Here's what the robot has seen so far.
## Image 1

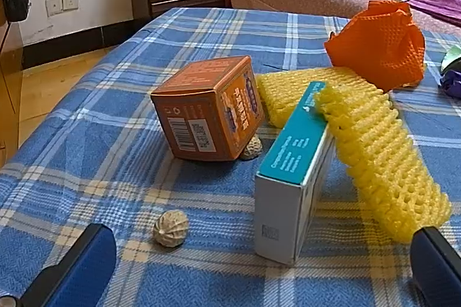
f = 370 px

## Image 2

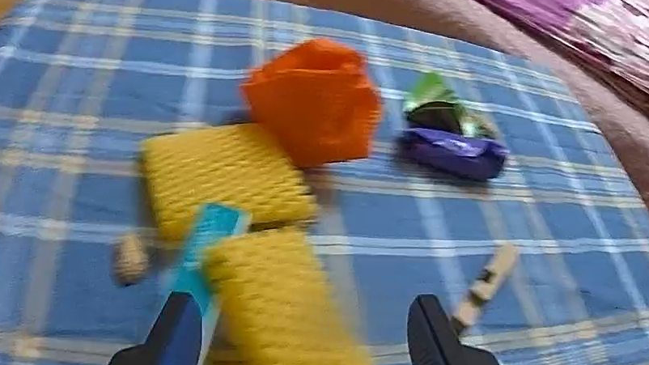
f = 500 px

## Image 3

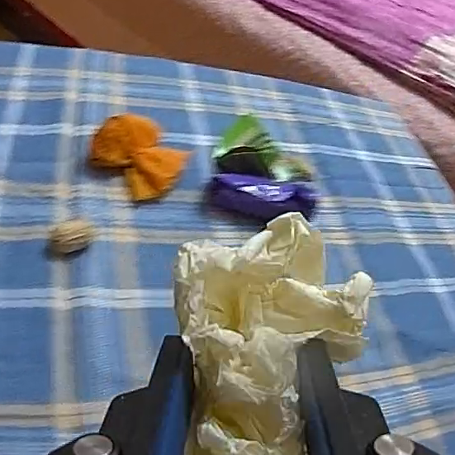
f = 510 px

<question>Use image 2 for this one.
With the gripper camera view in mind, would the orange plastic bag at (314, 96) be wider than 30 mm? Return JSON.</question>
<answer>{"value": true}</answer>
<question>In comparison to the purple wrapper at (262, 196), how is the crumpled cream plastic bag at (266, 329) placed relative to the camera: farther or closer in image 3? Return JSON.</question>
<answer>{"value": "closer"}</answer>
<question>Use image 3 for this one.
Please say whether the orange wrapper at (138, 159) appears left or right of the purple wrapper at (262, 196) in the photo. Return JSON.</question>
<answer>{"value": "left"}</answer>
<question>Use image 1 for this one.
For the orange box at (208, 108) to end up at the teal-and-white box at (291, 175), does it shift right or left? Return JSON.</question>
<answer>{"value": "right"}</answer>
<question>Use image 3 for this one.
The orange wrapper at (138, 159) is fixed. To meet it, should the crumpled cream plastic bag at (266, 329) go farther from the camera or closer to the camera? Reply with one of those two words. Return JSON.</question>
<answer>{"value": "farther"}</answer>
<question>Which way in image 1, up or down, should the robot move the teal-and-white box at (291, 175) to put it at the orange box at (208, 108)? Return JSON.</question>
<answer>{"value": "up"}</answer>
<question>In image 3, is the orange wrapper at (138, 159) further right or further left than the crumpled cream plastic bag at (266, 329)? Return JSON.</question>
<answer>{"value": "left"}</answer>
